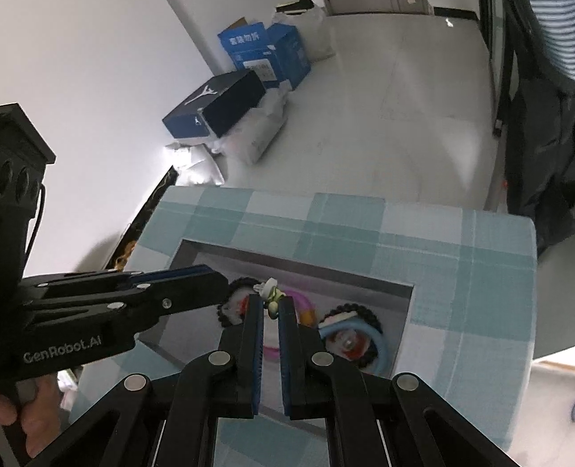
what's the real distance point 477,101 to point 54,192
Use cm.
160.5
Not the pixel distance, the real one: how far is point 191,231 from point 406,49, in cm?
151.9
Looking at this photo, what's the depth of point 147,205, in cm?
99.8
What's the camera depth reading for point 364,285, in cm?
16.5
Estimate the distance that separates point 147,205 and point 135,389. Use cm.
108.3
